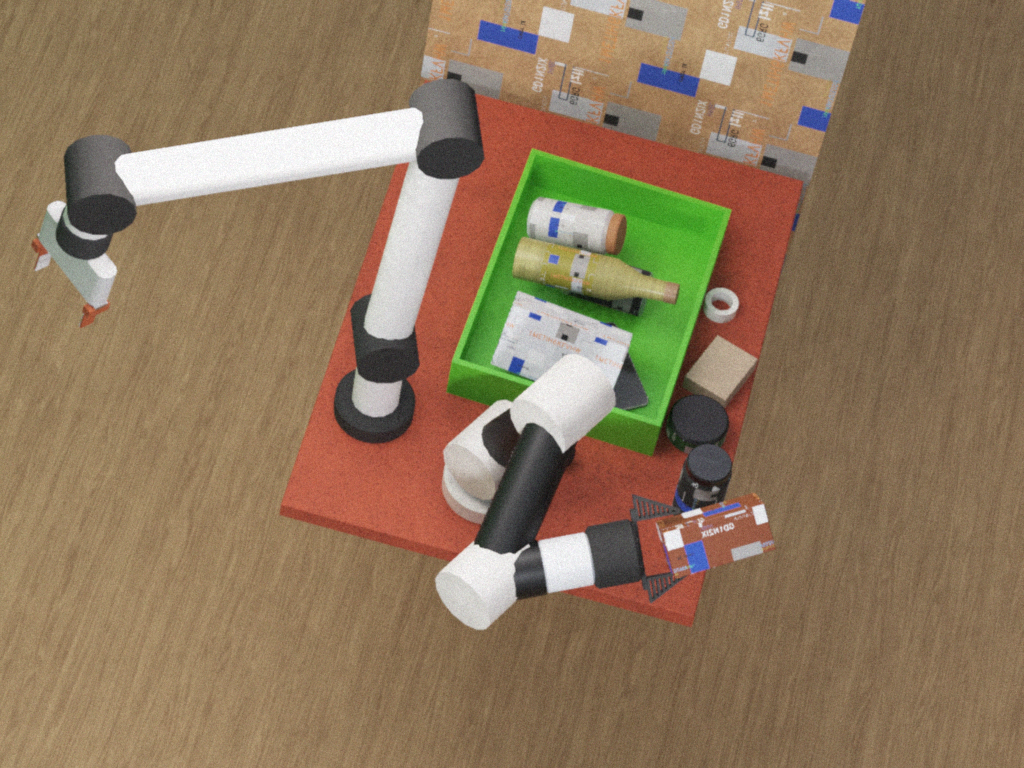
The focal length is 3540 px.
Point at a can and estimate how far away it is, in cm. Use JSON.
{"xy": [696, 423], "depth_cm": 491.1}
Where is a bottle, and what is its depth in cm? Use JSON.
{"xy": [587, 273], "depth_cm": 493.4}
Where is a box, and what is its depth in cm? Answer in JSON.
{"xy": [715, 535], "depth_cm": 454.0}
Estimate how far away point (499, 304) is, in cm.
502.6
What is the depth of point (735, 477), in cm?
600.5
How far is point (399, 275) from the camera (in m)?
4.591
